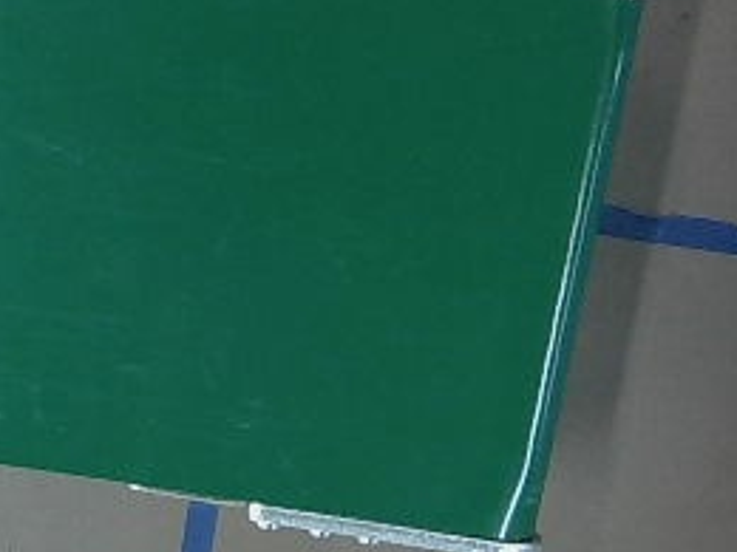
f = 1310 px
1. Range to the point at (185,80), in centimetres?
33.5 centimetres.
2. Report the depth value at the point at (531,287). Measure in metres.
0.353 metres.
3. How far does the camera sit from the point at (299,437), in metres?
0.350 metres.
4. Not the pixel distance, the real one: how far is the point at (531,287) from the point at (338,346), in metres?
0.053 metres.
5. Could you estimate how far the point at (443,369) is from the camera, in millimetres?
353 millimetres.
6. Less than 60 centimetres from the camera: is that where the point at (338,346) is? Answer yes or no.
Yes.
